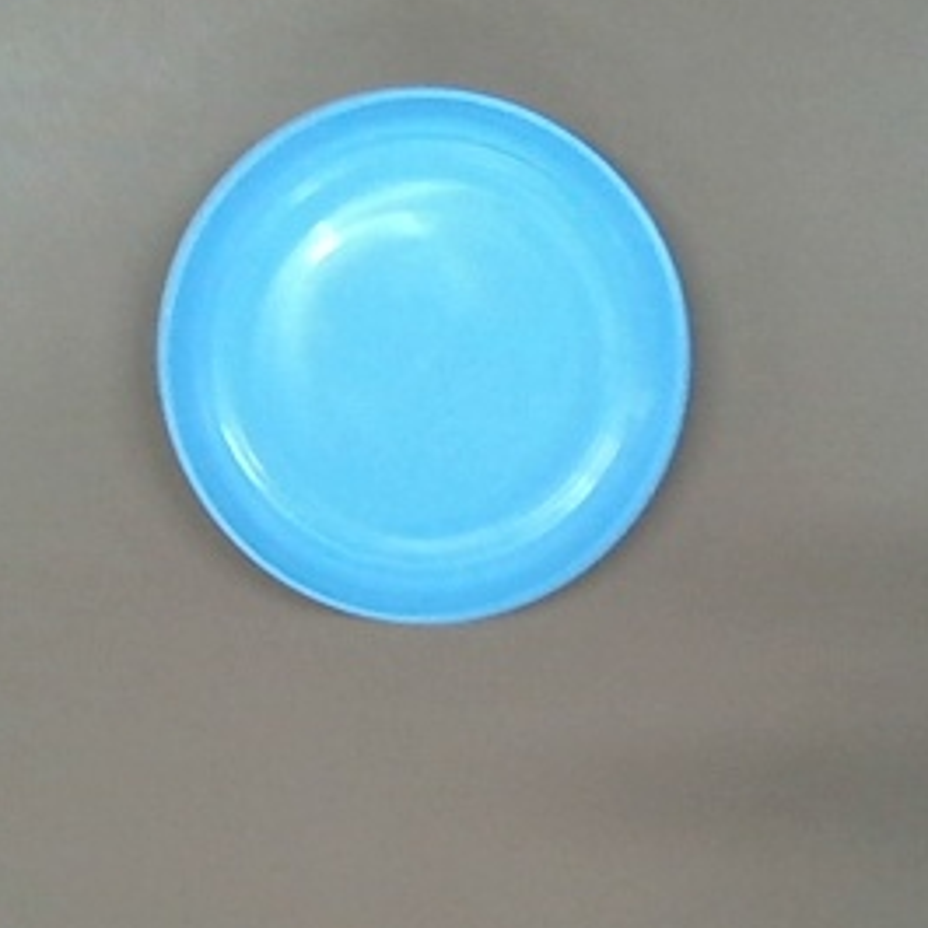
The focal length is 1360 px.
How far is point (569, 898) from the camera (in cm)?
58.8
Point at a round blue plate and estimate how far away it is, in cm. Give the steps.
Pixel: (421, 309)
Opposite edges: (159, 357), (688, 357)
Size in pixels = 688 − 159 = 529 px
True size ≈ 20.1 cm
Distance from the camera = focal length × true size / size in pixels = 1360 × 20.1 / 529 = 51.7 cm
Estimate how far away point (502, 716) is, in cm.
56.8
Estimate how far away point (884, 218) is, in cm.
51.3
